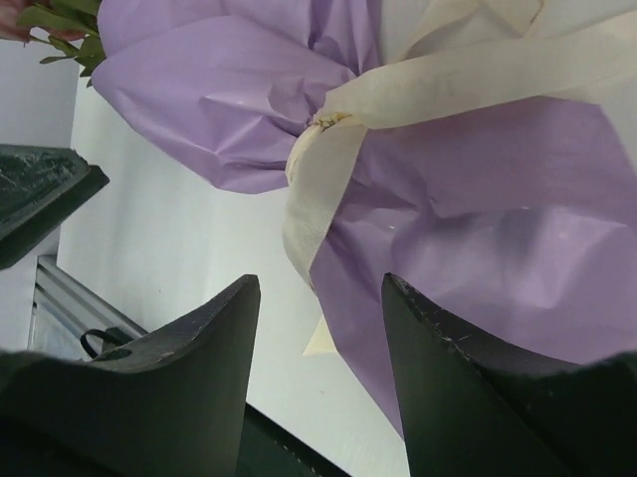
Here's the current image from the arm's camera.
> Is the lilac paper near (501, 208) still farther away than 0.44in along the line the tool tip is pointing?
Yes
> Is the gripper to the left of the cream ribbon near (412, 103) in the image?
Yes
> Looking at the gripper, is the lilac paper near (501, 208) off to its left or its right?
right
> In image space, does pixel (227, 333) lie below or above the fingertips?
Below
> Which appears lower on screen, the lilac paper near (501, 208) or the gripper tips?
The gripper tips
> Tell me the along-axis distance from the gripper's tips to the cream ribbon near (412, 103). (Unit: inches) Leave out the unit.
2.8
